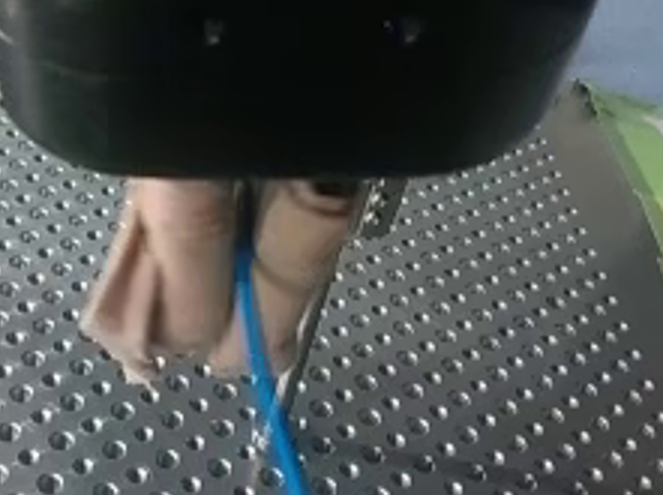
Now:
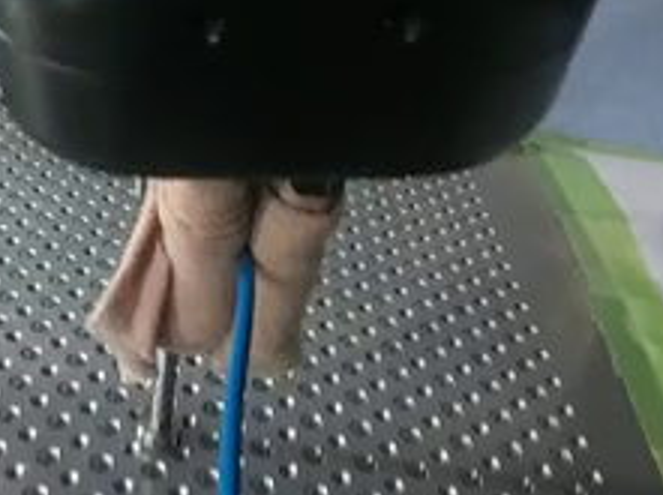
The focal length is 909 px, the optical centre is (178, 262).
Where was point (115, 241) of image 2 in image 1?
hidden
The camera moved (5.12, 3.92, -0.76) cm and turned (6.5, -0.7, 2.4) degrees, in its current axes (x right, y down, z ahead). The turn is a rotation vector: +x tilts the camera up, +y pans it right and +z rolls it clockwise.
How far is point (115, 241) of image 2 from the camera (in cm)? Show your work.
In image 1: hidden, so can't triangulate
Depth ≈ 47.8 cm
